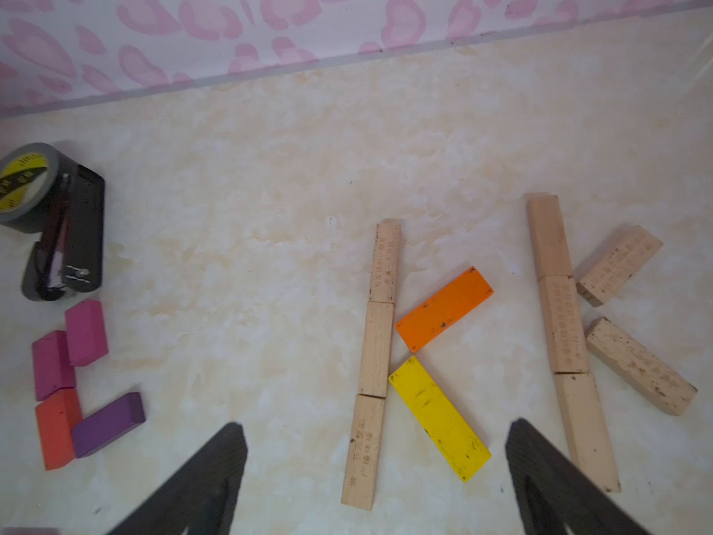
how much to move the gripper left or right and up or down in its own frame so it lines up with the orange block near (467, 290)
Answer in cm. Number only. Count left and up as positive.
(-8.6, -5.0)
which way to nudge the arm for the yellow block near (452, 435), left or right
right
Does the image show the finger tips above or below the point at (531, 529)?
above
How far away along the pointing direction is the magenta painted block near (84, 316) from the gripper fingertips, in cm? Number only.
19.8
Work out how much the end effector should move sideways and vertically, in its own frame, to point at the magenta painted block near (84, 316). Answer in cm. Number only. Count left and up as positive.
(30.6, -9.7)
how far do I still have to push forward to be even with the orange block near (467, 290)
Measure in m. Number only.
0.171
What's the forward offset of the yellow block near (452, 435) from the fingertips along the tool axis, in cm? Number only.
9.5
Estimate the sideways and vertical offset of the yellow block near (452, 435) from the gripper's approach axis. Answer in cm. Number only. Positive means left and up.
(-6.4, -12.9)
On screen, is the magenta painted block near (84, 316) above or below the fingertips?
above
